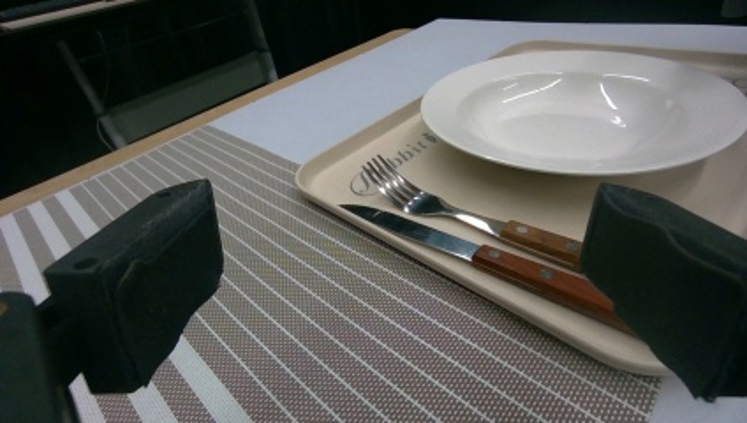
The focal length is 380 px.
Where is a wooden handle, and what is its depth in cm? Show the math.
Location: (569, 289)
Endpoints: (551, 298), (562, 272)
Span in the image = √((562 − 551)² + (298 − 272)²) = 28 px
Physical span ≈ 1.4 cm
Depth = focal length × physical span ÷ span in the image = 380 × 1.4 ÷ 28 = 19.0 cm
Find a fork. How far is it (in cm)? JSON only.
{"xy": [550, 245], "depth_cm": 20.2}
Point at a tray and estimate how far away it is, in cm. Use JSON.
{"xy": [506, 192], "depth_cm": 25.8}
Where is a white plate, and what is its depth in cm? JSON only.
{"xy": [554, 111], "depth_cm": 34.2}
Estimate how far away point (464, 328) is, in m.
0.181
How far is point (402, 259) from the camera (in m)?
0.224
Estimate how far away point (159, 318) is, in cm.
6.8
